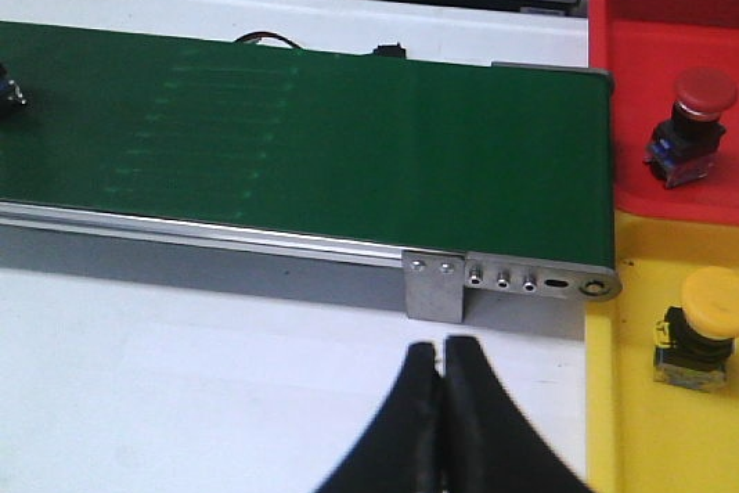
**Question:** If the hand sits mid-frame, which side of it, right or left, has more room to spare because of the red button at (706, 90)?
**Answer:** Left

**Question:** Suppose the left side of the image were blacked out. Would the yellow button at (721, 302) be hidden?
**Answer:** No

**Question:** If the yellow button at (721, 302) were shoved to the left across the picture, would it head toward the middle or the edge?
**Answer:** The middle

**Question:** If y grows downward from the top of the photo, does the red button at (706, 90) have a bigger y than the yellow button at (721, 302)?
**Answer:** No

